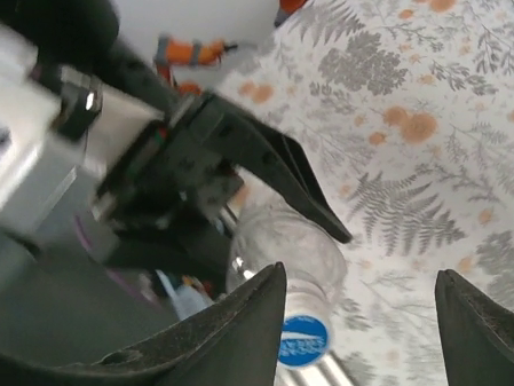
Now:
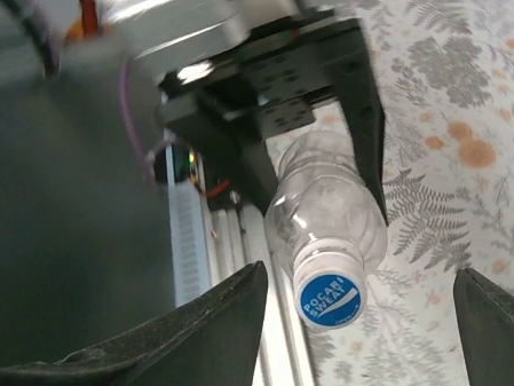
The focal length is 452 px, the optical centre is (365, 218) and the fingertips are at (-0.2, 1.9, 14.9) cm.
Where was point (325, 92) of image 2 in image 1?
[227, 159]
